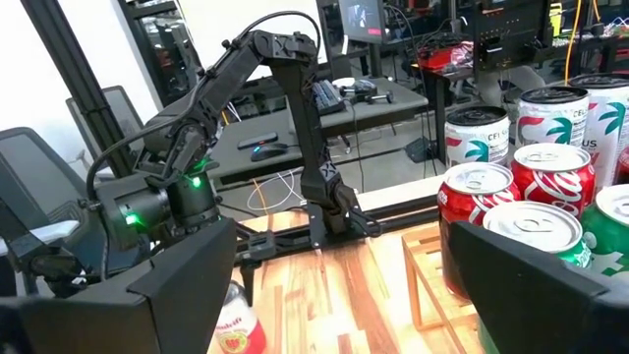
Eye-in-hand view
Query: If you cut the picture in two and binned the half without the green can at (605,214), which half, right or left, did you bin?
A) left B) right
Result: A
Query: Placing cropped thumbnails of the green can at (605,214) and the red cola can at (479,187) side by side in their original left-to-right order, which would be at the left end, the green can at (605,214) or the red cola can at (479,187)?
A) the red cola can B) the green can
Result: A
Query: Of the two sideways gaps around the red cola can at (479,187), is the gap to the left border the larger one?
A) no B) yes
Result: B
